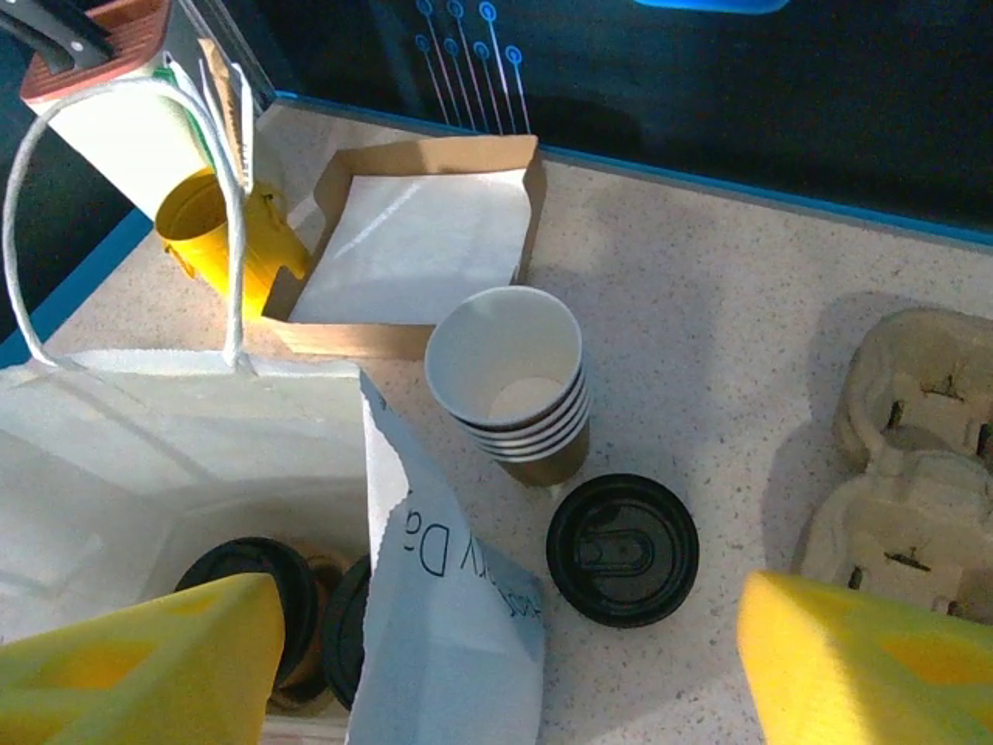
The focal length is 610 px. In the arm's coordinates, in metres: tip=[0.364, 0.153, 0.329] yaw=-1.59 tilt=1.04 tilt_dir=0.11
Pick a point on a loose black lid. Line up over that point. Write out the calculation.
Loose black lid: pixel (622, 550)
Where the gripper would land: (623, 720)
Offset right in the image ≈ 0.011 m
Offset up in the image ≈ 0.091 m
Image right, in the arm's axes = (cos(yaw), sin(yaw)) = (cos(-1.59), sin(-1.59)) = (-0.019, -1.000)
Image up, in the arm's axes = (-sin(yaw), cos(yaw)) = (1.000, -0.019)
Move = offset right × image right + offset up × image up = 0.011 × (-0.019, -1.000) + 0.091 × (1.000, -0.019) = (0.091, -0.013) m
New position = tip + move = (0.364, 0.153) + (0.091, -0.013) = (0.455, 0.140) m
Distance to move = √(0.091² + (-0.013)²) = 0.092 m
Lined up before the move (within 0.02 m)? 0.092 ≥ 0.02, so no
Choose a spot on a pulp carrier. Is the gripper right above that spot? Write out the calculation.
Pulp carrier: pixel (909, 467)
Where the gripper would land: (623, 720)
Offset right in the image ≈ 0.164 m
Offset up in the image ≈ 0.107 m
Image right, in the arm's axes = (cos(yaw), sin(yaw)) = (cos(-1.59), sin(-1.59)) = (-0.019, -1.000)
Image up, in the arm's axes = (-sin(yaw), cos(yaw)) = (1.000, -0.019)
Move = offset right × image right + offset up × image up = 0.164 × (-0.019, -1.000) + 0.107 × (1.000, -0.019) = (0.104, -0.166) m
New position = tip + move = (0.364, 0.153) + (0.104, -0.166) = (0.468, -0.013) m
Distance to move = √(0.104² + (-0.166)²) = 0.196 m
Lined up (within 0.02 m)? 0.196 ≥ 0.02, so no
